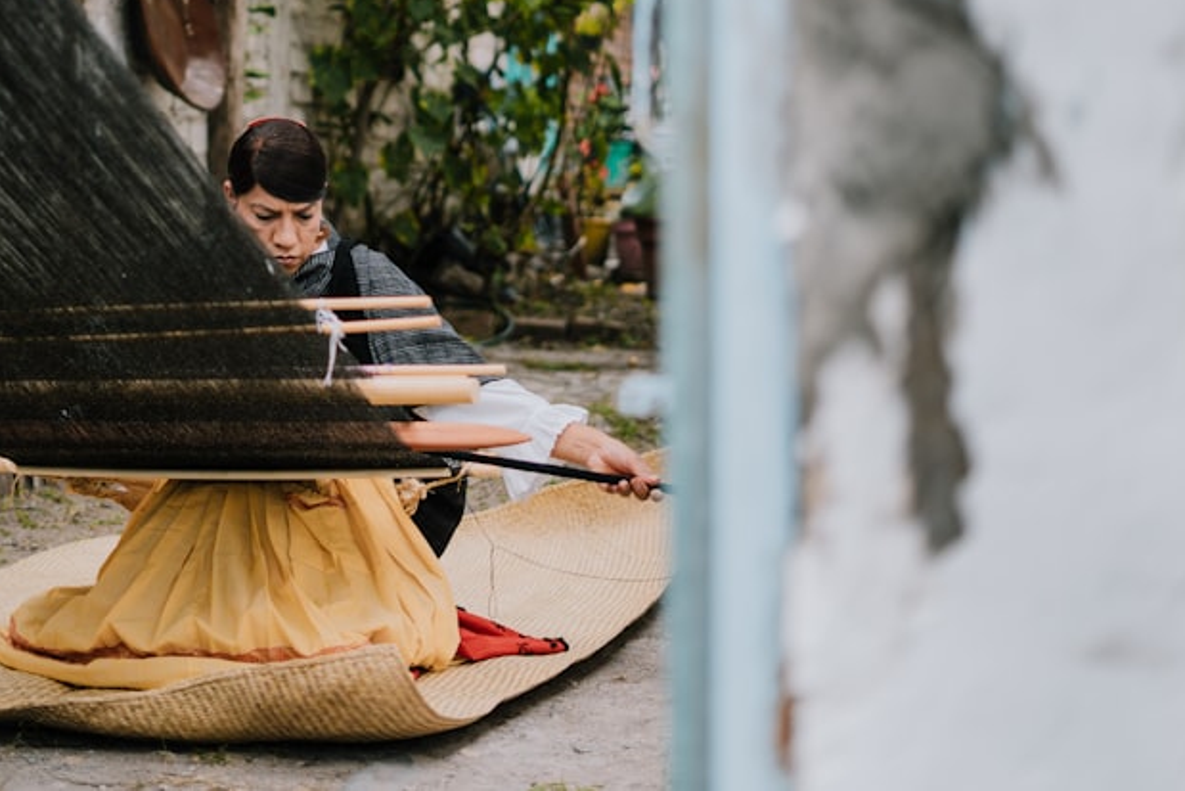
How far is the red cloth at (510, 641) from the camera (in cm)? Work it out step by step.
Opposite edges: (456, 614), (568, 649)
True size ≈ 19.5 cm
Apparent size = sqrt((568 - 456)^2 + (649 - 614)^2) = 117 px
Focal length ≈ 1840 px
Depth = focal length * true size / apparent size = 1840 * 19.5 / 117 = 306.7 cm
